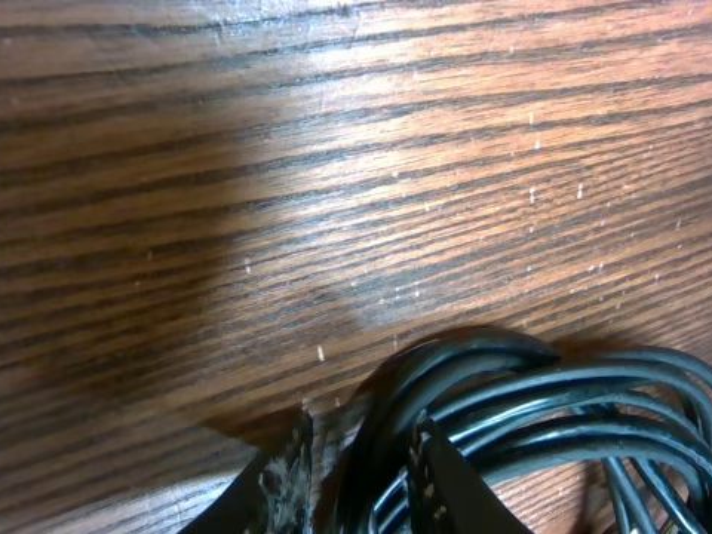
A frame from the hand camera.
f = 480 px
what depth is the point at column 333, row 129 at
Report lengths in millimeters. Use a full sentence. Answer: Relative to the camera, the point at column 333, row 129 sits at a depth of 80 millimeters.
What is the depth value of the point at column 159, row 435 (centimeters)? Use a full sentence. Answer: The camera is separated from the point at column 159, row 435 by 8.5 centimeters.
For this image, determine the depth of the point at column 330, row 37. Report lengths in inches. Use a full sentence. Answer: From where the picture was taken, the point at column 330, row 37 is about 3.0 inches away.
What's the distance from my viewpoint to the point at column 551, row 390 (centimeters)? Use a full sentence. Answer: The point at column 551, row 390 is at a depth of 10.7 centimeters.
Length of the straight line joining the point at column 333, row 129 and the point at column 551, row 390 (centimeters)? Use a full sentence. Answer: distance from the point at column 333, row 129 to the point at column 551, row 390 is roughly 7.4 centimeters
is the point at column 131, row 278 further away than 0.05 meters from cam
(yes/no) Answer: yes
